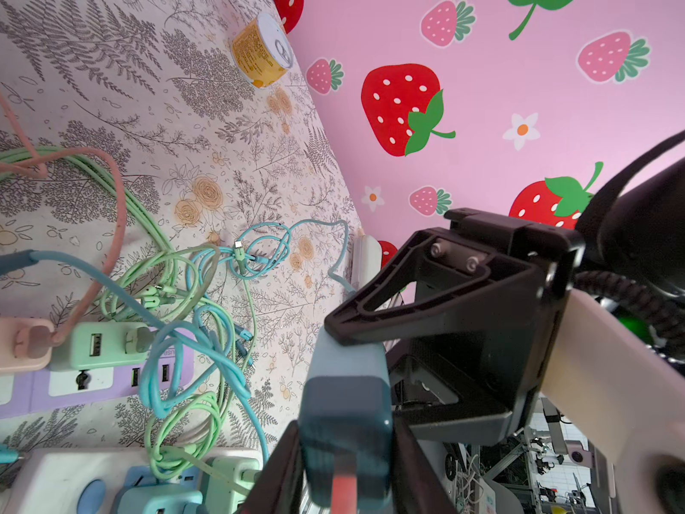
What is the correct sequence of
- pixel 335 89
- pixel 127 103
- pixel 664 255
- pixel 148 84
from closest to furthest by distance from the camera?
pixel 664 255 → pixel 127 103 → pixel 148 84 → pixel 335 89

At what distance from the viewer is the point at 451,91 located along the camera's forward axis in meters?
0.594

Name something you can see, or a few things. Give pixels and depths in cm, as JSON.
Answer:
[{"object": "prongs", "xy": [343, 485], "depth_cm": 7.3}]

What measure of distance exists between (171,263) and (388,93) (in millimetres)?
558

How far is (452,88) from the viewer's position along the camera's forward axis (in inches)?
23.28

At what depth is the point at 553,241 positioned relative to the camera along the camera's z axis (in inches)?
4.56

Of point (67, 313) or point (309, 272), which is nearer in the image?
point (67, 313)

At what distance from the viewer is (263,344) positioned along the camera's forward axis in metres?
0.373

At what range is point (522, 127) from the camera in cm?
56.7

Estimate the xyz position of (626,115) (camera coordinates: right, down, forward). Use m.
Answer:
(0.494, -0.229, 0.500)

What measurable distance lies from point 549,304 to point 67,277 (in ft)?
1.060

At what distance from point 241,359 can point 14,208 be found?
0.226m

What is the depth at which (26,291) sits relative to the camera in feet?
0.689

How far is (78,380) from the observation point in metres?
0.199

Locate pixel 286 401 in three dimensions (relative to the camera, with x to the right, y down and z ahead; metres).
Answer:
(-0.075, 0.183, 0.381)

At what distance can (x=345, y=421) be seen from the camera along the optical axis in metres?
0.075

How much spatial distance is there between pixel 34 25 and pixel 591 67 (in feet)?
2.423

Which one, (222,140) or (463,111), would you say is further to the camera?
(463,111)
